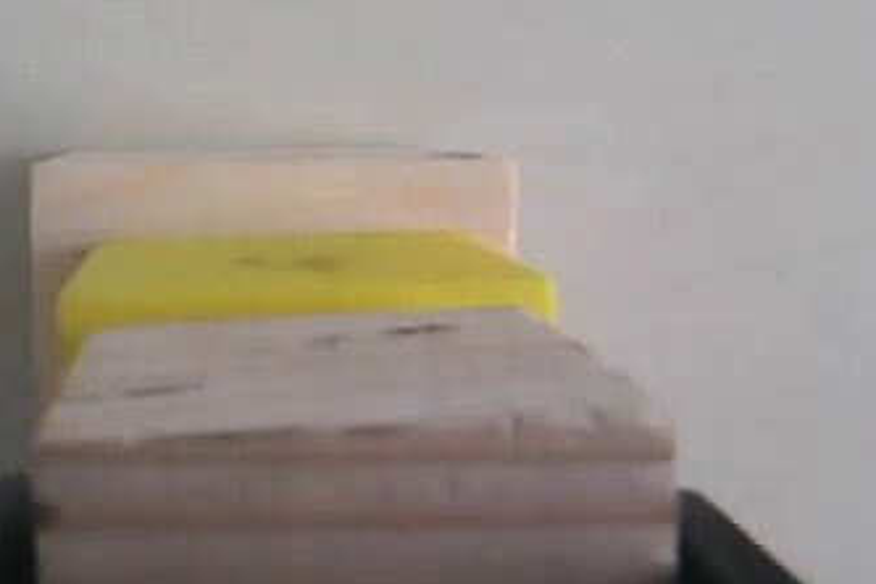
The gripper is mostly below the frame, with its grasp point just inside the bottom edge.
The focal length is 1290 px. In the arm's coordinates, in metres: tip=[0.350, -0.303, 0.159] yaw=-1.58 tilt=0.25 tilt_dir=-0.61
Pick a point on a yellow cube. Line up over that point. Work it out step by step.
Yellow cube: at (201, 277)
Going straight down, the gripper lands at: (367, 578)
Gap right in the picture ~ -0.014 m
Gap up in the picture ~ 0.019 m
Picture right, in the arm's axes = (cos(yaw), sin(yaw)) = (cos(-1.58), sin(-1.58)) = (-0.009, -1.000)
Picture up, in the arm's axes = (-sin(yaw), cos(yaw)) = (1.000, -0.009)
Move = gap right * picture right + gap up * picture up = -0.014 * (-0.009, -1.000) + 0.019 * (1.000, -0.009) = (0.019, 0.014) m
Goal = tip + move = (0.350, -0.303) + (0.019, 0.014) = (0.369, -0.289) m
Distance to move = sqrt(0.019**2 + 0.014**2) = 0.024 m
Lined up already (within 0.02 m)? 0.024 >= 0.02, so no
